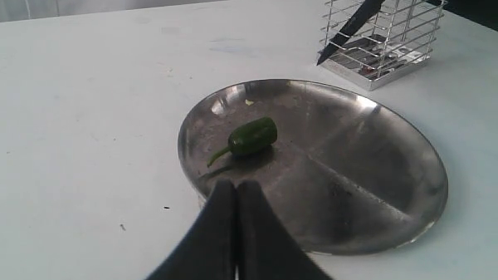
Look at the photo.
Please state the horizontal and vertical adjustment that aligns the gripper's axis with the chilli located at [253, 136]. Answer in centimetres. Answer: 2.0 centimetres to the right, 9.8 centimetres down
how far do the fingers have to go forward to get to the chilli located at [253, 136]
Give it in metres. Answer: 0.254 metres
